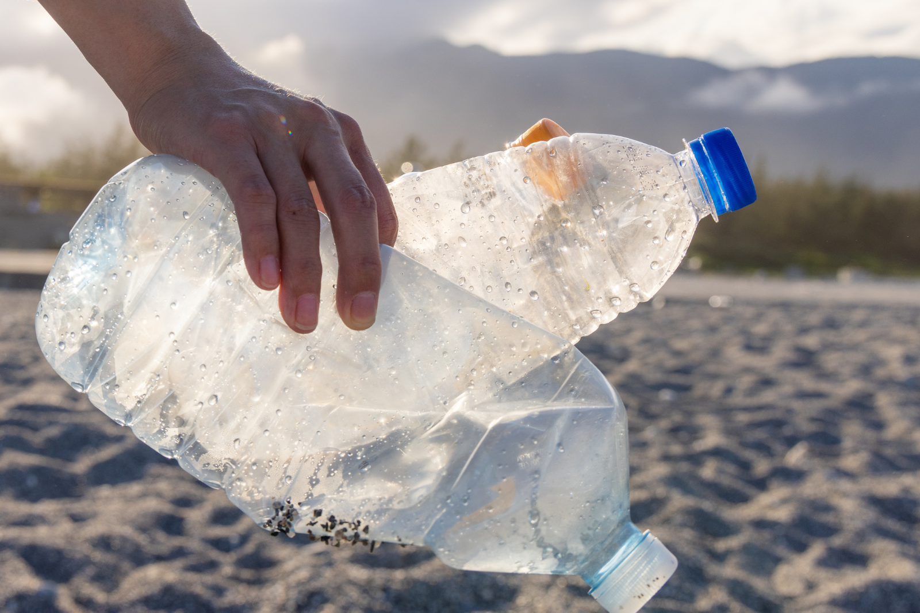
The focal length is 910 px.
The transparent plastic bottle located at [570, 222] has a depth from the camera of sixteen inches.
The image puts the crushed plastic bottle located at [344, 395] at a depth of thirteen inches.
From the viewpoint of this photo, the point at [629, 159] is sixteen inches away.
